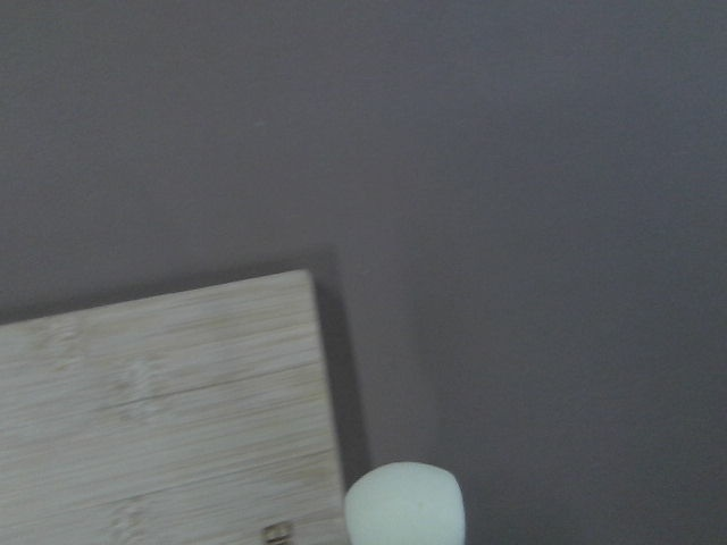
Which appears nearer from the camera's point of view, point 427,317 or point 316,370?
point 316,370

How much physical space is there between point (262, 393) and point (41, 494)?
9.1 cm

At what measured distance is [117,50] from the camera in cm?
22.8

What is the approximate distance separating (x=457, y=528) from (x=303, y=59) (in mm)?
212

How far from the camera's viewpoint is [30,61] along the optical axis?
0.216m

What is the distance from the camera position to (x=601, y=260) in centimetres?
29.2

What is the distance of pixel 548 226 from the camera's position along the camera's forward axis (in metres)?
0.287

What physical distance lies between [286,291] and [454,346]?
9.3cm

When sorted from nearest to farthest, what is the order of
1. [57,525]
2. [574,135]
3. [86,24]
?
[57,525] < [86,24] < [574,135]

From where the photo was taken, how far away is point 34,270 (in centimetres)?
21.3

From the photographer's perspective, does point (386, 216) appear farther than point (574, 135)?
No

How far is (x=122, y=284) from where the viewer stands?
223 mm

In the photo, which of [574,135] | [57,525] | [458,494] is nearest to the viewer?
[458,494]

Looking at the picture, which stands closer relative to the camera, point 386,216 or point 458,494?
point 458,494

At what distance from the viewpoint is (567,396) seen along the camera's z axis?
28.3cm

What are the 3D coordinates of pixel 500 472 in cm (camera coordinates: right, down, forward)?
(7.0, 10.1, 27.1)

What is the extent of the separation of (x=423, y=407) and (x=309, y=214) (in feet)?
0.361

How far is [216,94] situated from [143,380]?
0.425 feet

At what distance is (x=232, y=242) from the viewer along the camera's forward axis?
0.239 metres

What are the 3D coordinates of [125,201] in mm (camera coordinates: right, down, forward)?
(-102, -32, 225)

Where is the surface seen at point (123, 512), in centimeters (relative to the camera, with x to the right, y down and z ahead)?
(-9.6, 9.5, 21.1)

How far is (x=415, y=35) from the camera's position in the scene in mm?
275

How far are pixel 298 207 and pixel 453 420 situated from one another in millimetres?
131
